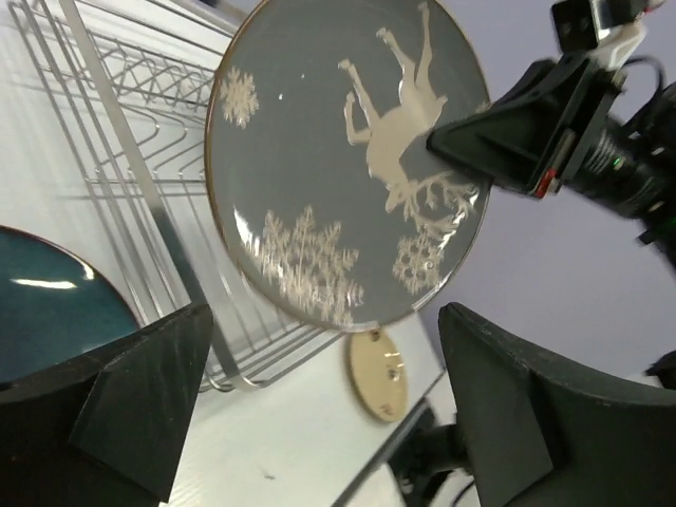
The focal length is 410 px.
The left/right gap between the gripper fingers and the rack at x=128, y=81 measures 23.1 centimetres left.
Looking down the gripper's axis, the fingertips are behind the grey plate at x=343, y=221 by 10.3 centimetres.
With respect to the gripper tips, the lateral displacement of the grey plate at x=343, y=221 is 0.8 centimetres right.
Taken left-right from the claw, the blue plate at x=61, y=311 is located 19.4 centimetres left.
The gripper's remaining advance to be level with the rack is 36.3 centimetres.
